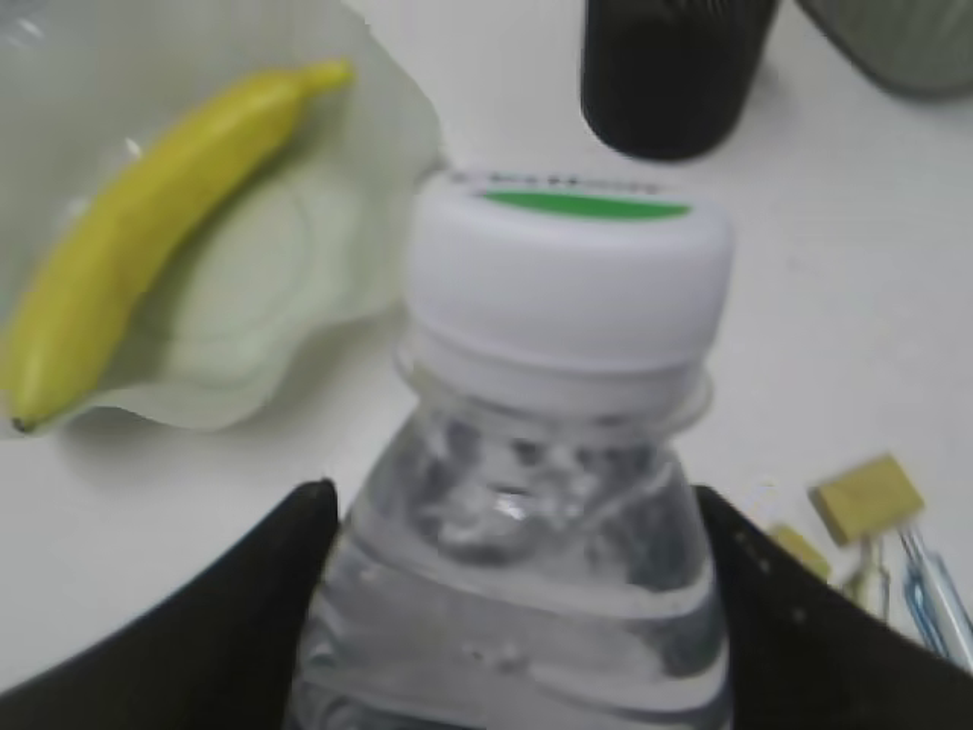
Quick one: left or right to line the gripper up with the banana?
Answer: left
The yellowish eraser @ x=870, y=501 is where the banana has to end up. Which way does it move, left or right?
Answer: right
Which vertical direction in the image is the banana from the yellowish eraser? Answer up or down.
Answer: up
